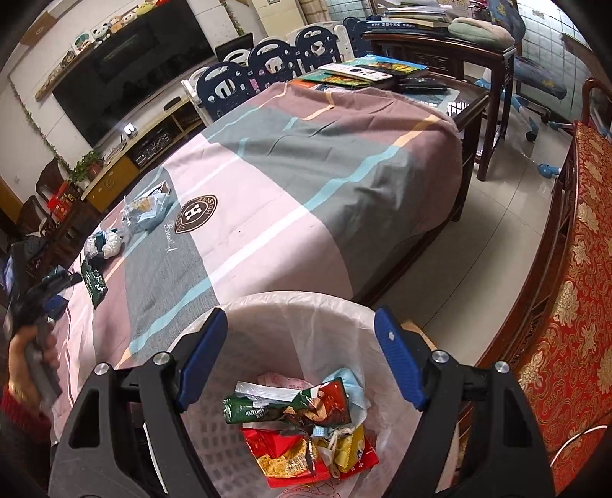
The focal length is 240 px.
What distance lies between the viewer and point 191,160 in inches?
17.12

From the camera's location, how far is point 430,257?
63.0cm

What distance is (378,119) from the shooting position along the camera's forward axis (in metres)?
0.290

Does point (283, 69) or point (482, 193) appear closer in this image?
point (482, 193)

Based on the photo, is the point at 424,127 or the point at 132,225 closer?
the point at 424,127

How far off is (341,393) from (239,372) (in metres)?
0.122

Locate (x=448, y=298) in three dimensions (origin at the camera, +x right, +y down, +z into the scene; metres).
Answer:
(0.401, 0.137, 0.550)

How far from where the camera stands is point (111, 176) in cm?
161.0

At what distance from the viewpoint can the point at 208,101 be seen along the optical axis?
46.61 inches

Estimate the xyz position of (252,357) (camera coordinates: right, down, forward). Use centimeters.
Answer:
(-5.6, 12.0, 23.8)

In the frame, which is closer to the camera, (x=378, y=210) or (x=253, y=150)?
(x=378, y=210)

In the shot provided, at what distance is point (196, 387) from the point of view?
7.1cm

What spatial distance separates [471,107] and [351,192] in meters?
0.335

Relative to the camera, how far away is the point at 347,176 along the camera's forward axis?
257 millimetres

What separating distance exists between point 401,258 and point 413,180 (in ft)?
1.201

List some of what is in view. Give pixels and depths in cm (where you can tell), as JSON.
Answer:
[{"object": "green hazelnut wrapper", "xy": [260, 406], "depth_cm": 18.1}, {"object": "white lined bin", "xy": [291, 318], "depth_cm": 19.6}, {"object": "red snack wrapper", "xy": [283, 452]}]

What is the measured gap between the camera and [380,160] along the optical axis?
0.256m

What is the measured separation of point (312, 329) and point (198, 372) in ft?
0.424
